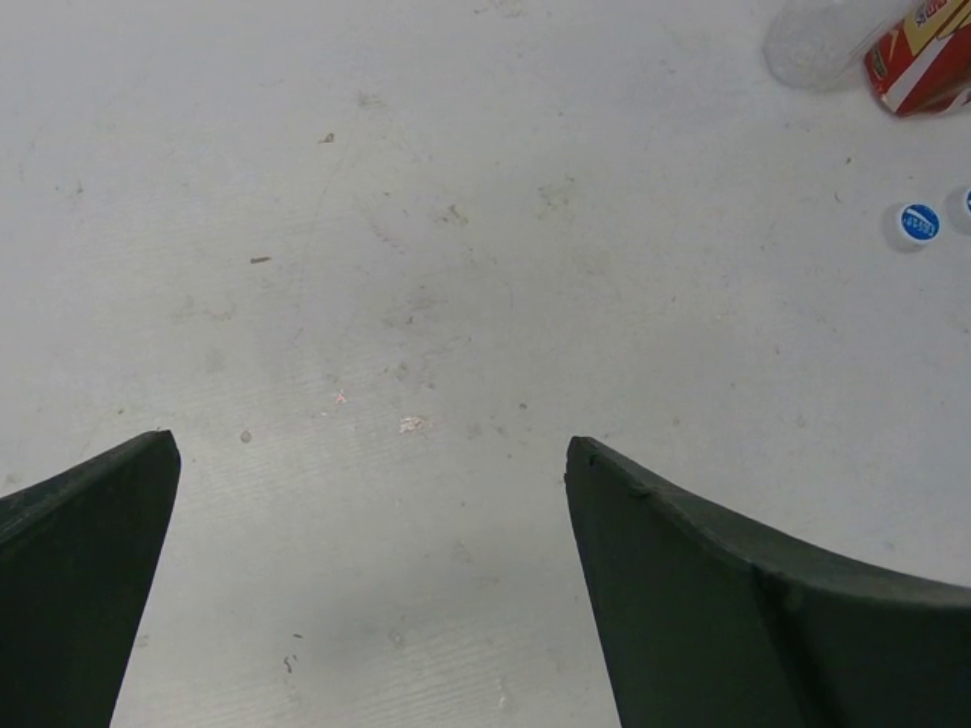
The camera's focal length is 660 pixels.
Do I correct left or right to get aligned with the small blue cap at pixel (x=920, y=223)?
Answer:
Right
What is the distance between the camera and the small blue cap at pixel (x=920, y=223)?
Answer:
About 413 millimetres
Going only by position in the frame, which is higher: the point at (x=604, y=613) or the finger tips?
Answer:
The finger tips
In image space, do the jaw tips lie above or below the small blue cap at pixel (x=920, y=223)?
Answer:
Below
